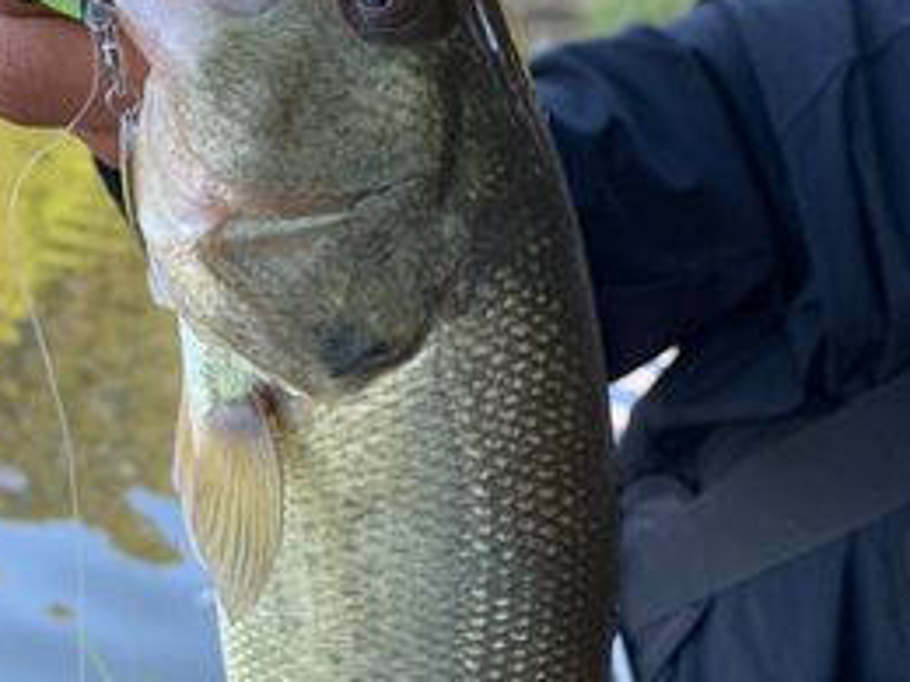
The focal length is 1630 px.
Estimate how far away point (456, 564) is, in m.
0.573
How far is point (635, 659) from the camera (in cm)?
75.4
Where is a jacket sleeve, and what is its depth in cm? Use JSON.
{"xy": [659, 183], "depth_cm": 71.8}
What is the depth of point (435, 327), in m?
0.553
